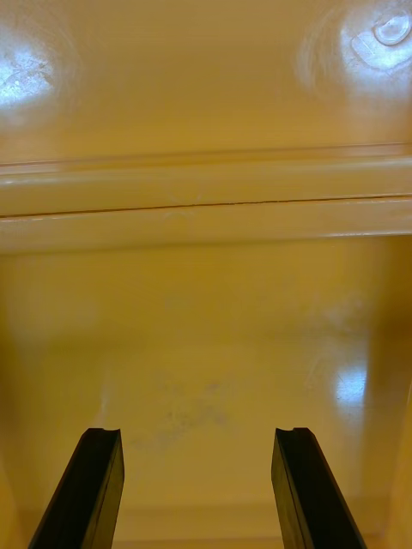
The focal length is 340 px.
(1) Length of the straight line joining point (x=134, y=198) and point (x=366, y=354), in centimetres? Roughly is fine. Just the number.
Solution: 19
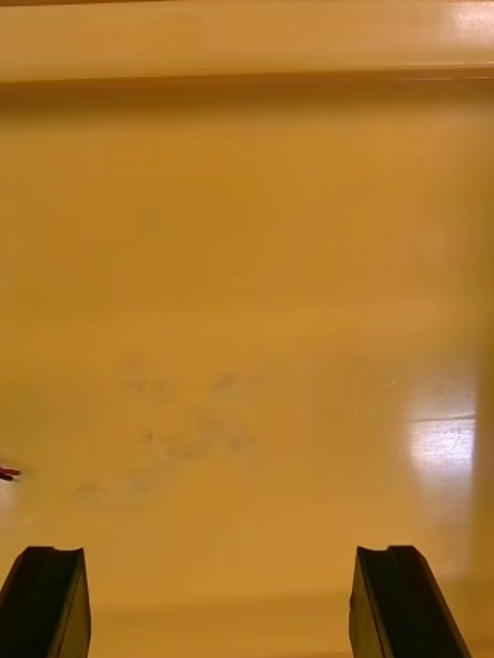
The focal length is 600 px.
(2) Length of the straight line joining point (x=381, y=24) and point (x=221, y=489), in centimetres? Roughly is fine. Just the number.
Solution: 19
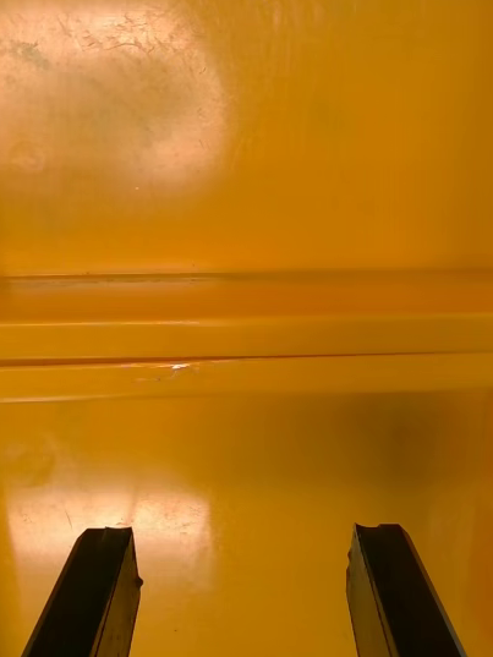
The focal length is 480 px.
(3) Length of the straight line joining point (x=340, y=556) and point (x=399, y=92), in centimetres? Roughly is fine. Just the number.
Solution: 25
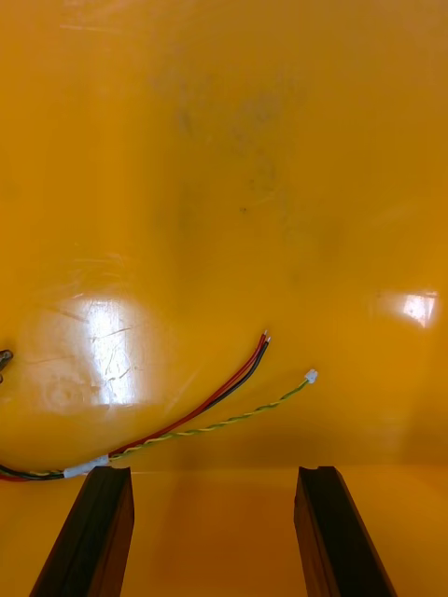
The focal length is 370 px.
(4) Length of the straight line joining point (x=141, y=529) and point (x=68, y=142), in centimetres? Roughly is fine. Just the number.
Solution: 16
